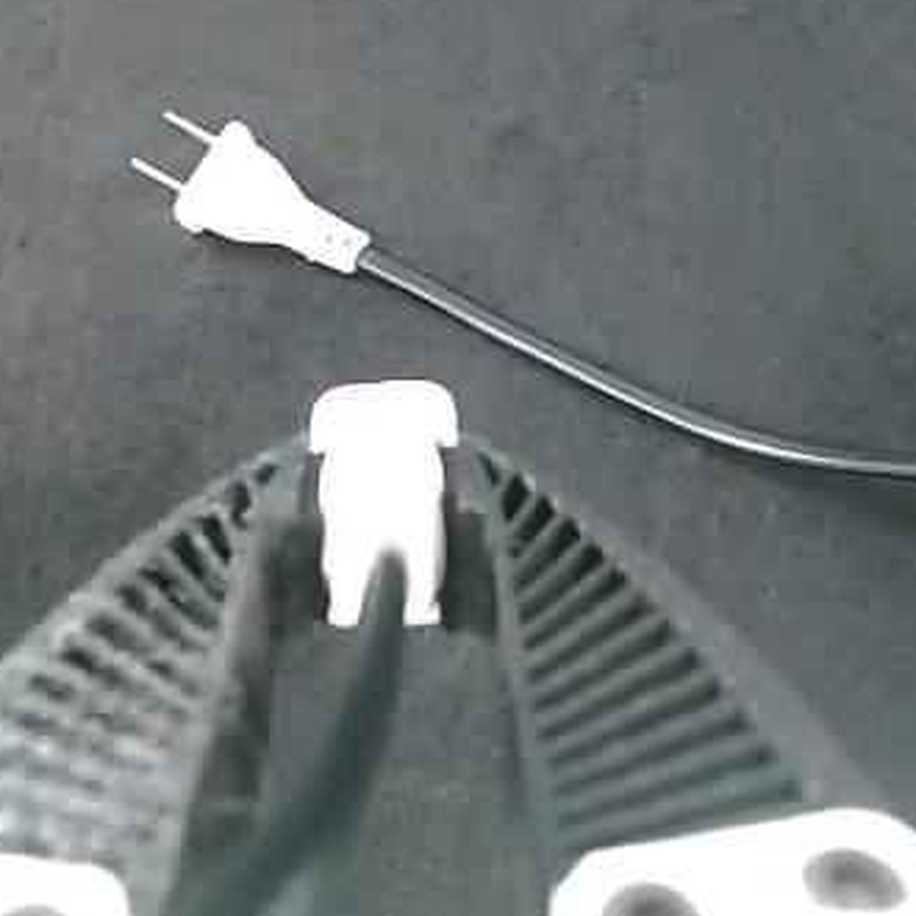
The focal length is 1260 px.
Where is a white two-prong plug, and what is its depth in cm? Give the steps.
Location: (384, 517)
Opposite edges: (317, 503), (442, 503)
Apparent size = 442 - 317 = 125 px
True size: about 1.2 cm
Depth = focal length * true size / apparent size = 1260 * 1.2 / 125 = 12.1 cm
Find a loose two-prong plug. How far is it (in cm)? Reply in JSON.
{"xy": [256, 190], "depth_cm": 26.4}
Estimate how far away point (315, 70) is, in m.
0.279
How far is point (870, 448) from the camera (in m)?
0.230
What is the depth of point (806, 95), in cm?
25.6
